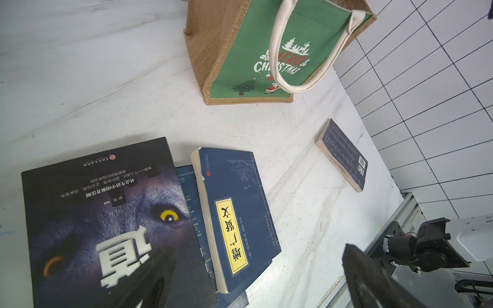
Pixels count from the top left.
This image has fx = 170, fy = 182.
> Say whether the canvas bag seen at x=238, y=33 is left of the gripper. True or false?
True.
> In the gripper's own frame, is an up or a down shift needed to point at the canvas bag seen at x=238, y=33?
up
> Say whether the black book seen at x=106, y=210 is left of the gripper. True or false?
True.
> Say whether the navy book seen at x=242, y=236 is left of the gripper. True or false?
True.
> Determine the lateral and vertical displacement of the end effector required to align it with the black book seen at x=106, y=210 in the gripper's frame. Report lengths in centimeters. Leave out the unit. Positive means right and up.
[-17, -5]
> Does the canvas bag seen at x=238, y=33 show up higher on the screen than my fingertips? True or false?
True.
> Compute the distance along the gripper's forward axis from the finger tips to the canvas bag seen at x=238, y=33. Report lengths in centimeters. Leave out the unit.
21
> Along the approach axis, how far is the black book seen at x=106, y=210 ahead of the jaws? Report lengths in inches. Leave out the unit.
3
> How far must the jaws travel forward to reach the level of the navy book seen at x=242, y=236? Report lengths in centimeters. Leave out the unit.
12
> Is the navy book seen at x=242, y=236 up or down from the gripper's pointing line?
down
